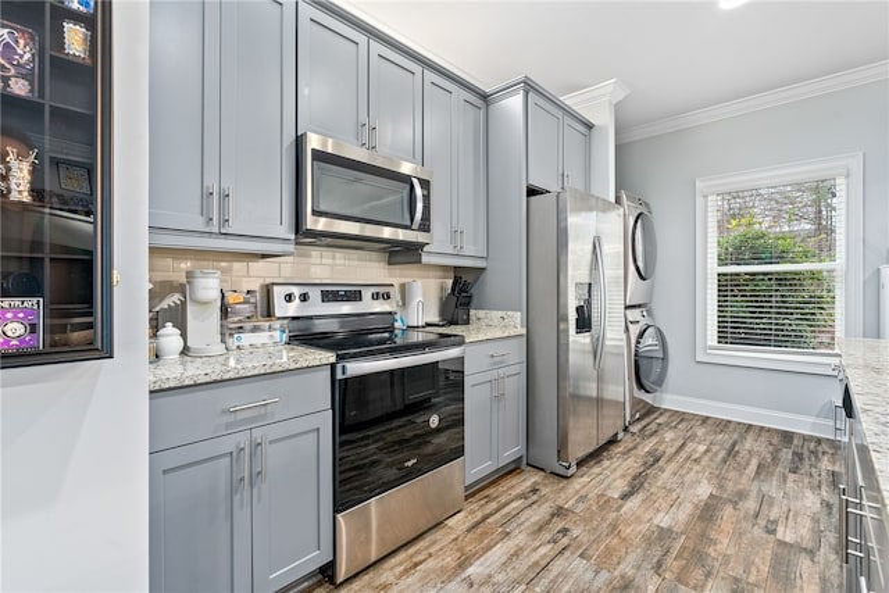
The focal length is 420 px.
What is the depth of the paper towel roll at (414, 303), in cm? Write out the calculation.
Endpoints: (410, 280), (416, 327)
Physical span ≈ 30.6 cm
Span in pixels = √((416 − 410)² + (327 − 280)²) = 47 px
Distance from the camera = focal length × physical span / span in pixels = 420 × 30.6 / 47 = 273.4 cm
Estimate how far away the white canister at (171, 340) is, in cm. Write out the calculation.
Endpoints: (169, 322), (169, 359)
Physical span ≈ 14.0 cm
Span in pixels = 359 − 322 = 37 px
Distance from the camera = focal length × physical span / span in pixels = 420 × 14.0 / 37 = 158.9 cm
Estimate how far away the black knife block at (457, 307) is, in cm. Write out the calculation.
Endpoints: (457, 294), (457, 324)
Physical span ≈ 21.2 cm
Span in pixels = 324 − 294 = 30 px
Distance from the camera = focal length × physical span / span in pixels = 420 × 21.2 / 30 = 296.8 cm
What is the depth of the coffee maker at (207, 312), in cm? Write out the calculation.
Endpoints: (205, 269), (204, 356)
Physical span ≈ 34.1 cm
Span in pixels = √((205 − 204)² + (356 − 269)²) = 87 px
Distance from the camera = focal length × physical span / span in pixels = 420 × 34.1 / 87 = 164.6 cm
